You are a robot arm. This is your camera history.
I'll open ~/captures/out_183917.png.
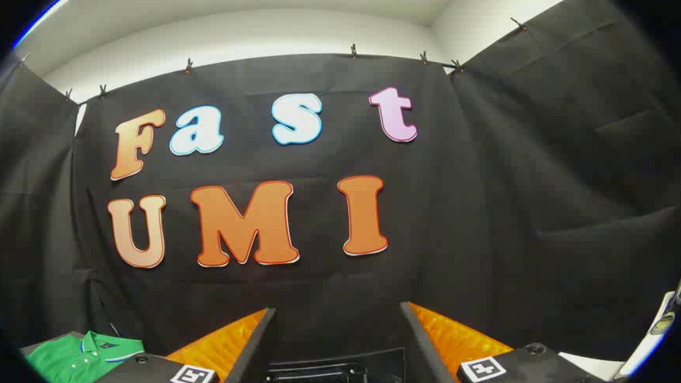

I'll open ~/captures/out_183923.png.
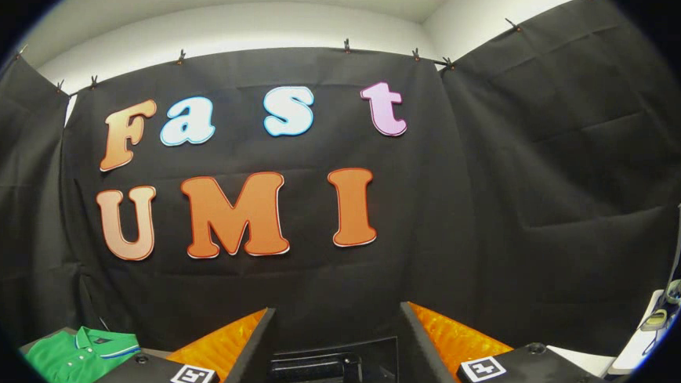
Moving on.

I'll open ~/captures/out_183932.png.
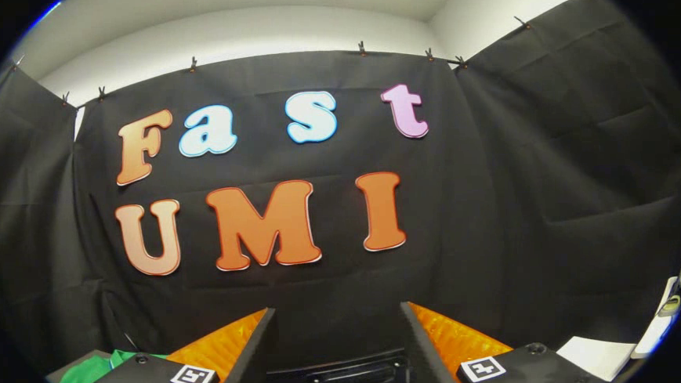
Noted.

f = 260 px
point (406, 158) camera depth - 997 millimetres
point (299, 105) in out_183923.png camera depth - 995 millimetres
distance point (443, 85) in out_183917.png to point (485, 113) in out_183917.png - 301 millimetres
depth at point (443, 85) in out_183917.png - 1186 millimetres
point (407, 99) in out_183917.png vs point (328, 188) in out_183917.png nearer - Point (328, 188) in out_183917.png
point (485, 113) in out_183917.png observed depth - 1042 millimetres
